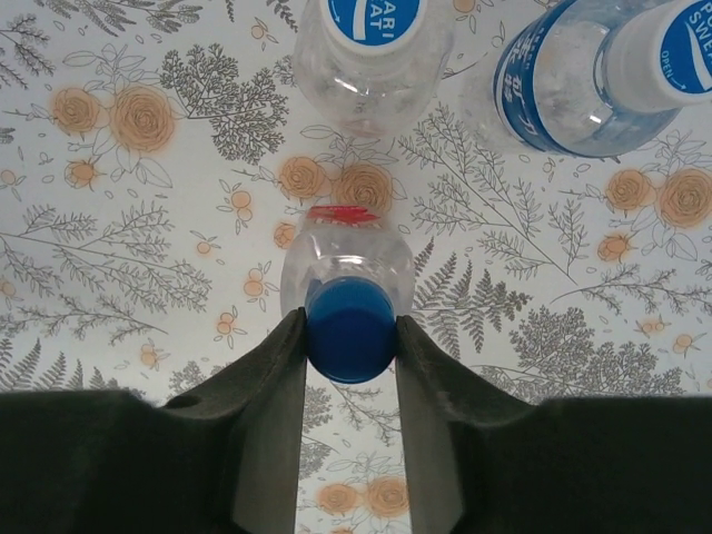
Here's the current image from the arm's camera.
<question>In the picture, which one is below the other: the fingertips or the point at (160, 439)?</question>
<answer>the point at (160, 439)</answer>
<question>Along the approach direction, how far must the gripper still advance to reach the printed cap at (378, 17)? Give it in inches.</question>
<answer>2.8 in</answer>
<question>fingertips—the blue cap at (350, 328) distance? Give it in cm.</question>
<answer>1.8 cm</answer>
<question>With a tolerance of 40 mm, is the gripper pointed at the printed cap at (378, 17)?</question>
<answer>no</answer>
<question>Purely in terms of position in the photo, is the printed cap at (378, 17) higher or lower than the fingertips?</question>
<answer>higher</answer>
